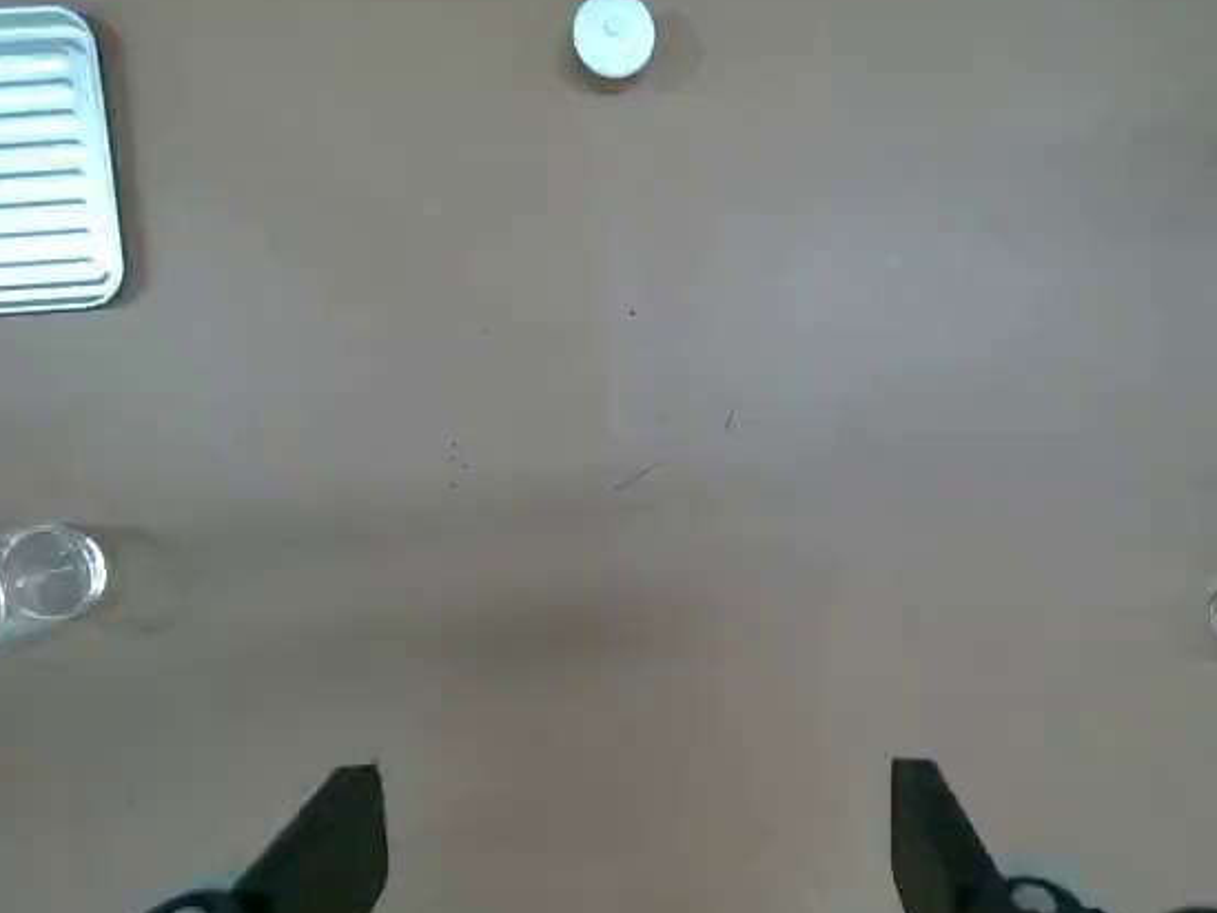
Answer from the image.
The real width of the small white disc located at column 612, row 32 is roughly 5.3 cm.
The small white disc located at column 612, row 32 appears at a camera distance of 53.9 cm.
